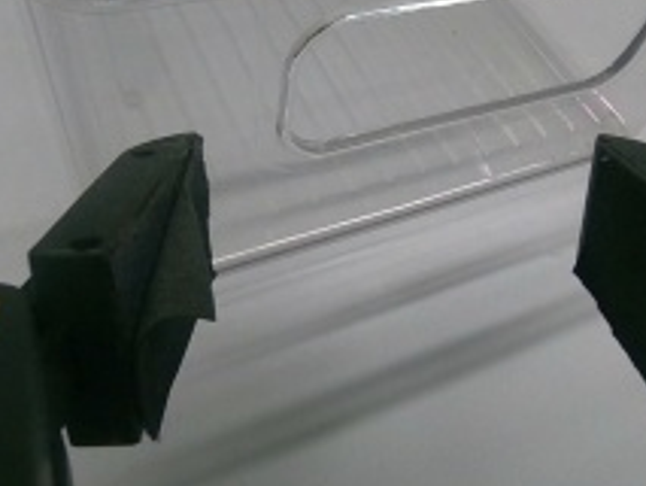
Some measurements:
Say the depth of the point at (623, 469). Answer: 6 inches
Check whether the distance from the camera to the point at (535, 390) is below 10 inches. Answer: yep
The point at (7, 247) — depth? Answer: 6 inches
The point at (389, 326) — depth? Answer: 6 inches
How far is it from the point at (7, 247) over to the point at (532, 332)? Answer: 5 inches
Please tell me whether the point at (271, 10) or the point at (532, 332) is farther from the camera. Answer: the point at (532, 332)
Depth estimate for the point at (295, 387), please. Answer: 6 inches
